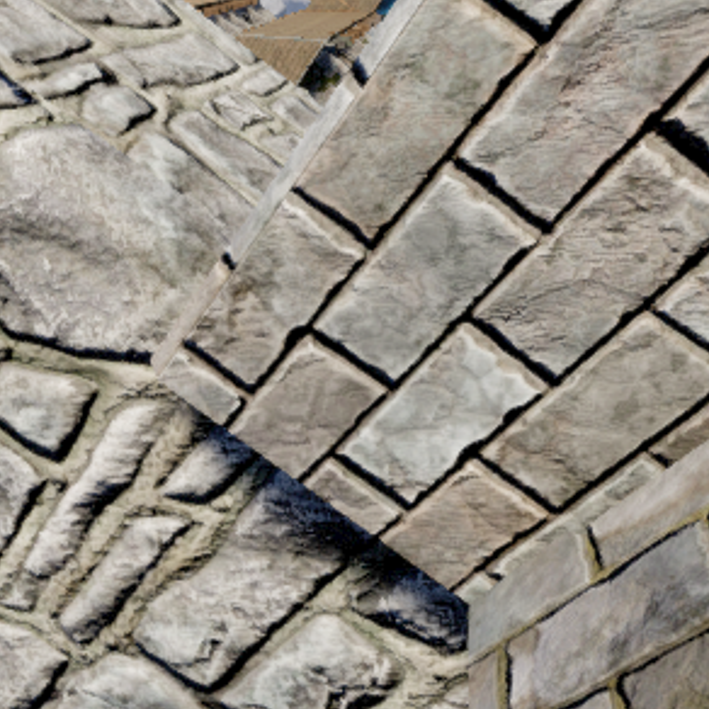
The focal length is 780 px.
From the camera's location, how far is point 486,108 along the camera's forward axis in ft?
5.07

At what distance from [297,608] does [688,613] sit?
1.24 metres

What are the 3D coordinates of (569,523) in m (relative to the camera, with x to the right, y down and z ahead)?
(0.48, 0.40, 1.91)

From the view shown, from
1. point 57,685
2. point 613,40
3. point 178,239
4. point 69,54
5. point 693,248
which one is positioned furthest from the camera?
point 69,54

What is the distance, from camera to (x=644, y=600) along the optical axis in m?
1.57

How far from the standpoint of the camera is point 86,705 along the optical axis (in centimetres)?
277

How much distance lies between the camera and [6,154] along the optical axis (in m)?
1.91

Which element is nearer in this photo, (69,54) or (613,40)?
(613,40)

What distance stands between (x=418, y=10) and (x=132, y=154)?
1.53 metres

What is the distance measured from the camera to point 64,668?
106 inches

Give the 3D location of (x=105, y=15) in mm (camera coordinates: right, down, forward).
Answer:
(-1190, -1586, 3630)

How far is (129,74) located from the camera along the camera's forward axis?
3.28 meters

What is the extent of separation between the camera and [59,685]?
8.99 feet

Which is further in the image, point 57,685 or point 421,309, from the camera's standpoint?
point 57,685

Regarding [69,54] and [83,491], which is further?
[69,54]

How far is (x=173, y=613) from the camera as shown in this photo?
8.14 ft

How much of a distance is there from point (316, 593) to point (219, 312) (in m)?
1.03

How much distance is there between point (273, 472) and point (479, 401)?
0.66 m

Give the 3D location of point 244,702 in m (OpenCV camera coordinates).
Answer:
(-0.39, 1.23, 2.62)

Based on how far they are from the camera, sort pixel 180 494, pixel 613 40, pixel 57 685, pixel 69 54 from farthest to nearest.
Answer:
1. pixel 69 54
2. pixel 57 685
3. pixel 180 494
4. pixel 613 40

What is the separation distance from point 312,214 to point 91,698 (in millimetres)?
2134

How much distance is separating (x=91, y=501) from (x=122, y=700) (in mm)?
932

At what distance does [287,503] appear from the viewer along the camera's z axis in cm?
222
